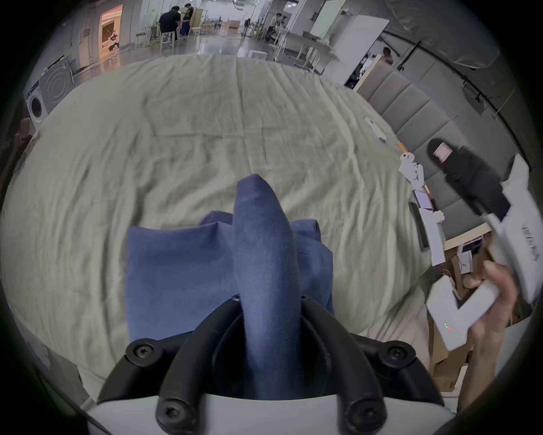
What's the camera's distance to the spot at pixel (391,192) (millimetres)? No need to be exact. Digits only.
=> 369
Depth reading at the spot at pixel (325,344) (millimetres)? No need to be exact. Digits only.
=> 50
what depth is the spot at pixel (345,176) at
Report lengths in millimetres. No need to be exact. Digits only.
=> 315
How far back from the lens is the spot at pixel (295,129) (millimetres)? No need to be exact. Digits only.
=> 329
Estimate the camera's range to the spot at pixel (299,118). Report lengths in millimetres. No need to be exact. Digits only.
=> 359
